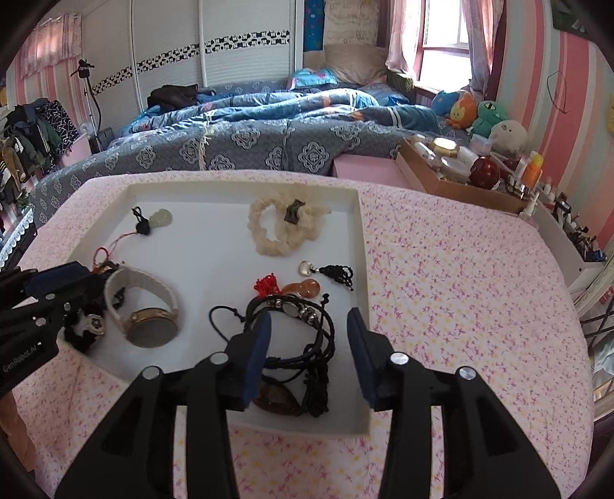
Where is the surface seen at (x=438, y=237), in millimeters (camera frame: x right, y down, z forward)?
(161, -18, 260)

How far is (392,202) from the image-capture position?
0.984 ft

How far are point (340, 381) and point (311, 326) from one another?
50mm

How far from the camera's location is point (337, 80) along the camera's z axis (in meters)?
1.74

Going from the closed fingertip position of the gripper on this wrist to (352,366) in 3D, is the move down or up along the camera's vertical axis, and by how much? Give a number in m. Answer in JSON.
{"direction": "down", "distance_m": 0.049}

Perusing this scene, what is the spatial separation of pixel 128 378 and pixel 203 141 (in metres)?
0.64

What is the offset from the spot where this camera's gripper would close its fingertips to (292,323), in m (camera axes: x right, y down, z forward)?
(-0.013, 0.021, 0.053)

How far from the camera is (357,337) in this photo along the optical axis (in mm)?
96

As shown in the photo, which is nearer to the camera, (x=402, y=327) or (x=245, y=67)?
(x=402, y=327)

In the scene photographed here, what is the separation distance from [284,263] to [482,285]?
221 mm

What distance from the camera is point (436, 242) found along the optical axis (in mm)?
254

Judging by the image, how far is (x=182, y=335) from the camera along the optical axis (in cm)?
16.8

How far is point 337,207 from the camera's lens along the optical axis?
0.901 ft

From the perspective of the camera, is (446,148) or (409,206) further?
(446,148)

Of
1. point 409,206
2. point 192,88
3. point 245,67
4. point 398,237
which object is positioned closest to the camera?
point 398,237

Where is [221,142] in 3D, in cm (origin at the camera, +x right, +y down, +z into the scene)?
(-24.3, -31.1, 58.6)

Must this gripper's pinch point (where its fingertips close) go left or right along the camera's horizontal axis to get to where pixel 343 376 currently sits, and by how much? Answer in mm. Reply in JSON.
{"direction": "right", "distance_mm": 25}

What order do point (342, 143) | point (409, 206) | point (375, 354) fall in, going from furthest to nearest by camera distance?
point (342, 143), point (409, 206), point (375, 354)

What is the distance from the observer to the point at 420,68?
4.825ft

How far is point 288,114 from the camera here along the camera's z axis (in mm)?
1056

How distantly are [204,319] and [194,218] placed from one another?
0.14m

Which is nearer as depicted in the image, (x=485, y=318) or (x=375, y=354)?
(x=375, y=354)

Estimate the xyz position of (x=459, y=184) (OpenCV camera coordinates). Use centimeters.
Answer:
(30.3, -13.4, 38.6)

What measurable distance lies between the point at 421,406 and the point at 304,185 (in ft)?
0.79

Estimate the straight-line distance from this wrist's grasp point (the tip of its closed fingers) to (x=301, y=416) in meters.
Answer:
0.08

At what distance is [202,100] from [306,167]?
1768mm

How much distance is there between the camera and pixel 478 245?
0.25 meters
